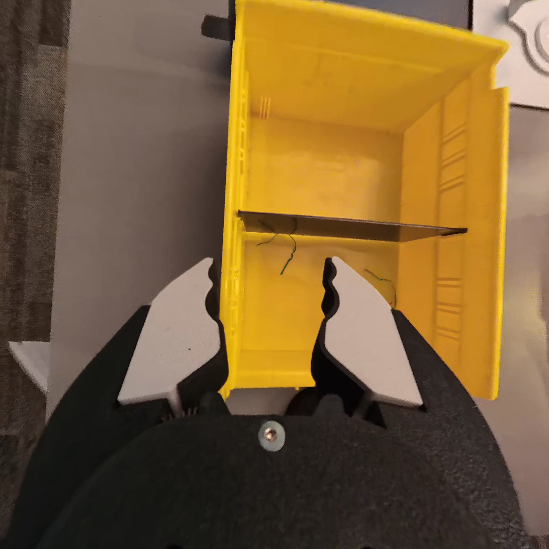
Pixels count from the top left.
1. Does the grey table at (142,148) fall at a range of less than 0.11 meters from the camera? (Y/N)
N.
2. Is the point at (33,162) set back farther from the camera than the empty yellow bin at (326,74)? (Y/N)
Y.
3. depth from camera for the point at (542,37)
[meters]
0.290 meters.
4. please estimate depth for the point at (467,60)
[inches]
7.5 inches.
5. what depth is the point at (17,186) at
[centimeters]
88.7 centimeters.
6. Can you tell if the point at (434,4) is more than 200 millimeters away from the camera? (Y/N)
Y.
